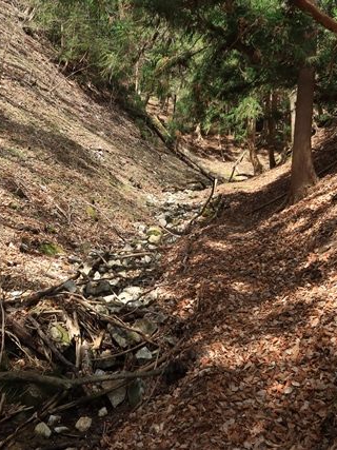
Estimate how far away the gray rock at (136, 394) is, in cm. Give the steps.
Edges: (135, 379), (135, 406)
True size ≈ 30.6 cm
Size in the image = 406 - 379 = 27 px
Focal length ≈ 430 px
Distance from the camera = focal length · true size / size in the image = 430 · 30.6 / 27 = 487.3 cm
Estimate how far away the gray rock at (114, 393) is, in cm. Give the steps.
Edges: (104, 381), (116, 407)
True size ≈ 31.5 cm
Size in the image = √((116 - 104)² + (407 - 381)²) = 29 px
Distance from the camera = focal length · true size / size in the image = 430 · 31.5 / 29 = 467.1 cm
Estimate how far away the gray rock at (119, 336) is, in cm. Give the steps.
Edges: (108, 325), (127, 346)
True size ≈ 38.7 cm
Size in the image = √((127 - 108)² + (346 - 325)²) = 28 px
Distance from the camera = focal length · true size / size in the image = 430 · 38.7 / 28 = 594.3 cm
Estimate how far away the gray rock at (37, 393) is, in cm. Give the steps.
Edges: (22, 394), (52, 394)
True size ≈ 33.1 cm
Size in the image = 52 - 22 = 30 px
Distance from the camera = focal length · true size / size in the image = 430 · 33.1 / 30 = 474.4 cm
